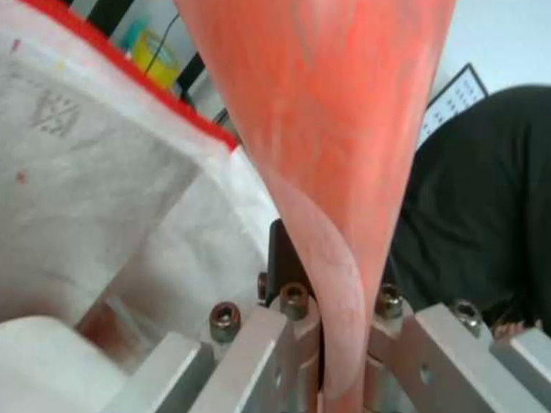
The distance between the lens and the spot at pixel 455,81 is 1.95 m.
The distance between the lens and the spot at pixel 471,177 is 0.70 m.
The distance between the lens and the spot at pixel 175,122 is 0.22 m.
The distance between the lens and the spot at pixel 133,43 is 0.93 m.
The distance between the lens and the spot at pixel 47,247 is 0.26 m.
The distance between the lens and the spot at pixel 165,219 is 0.27 m.
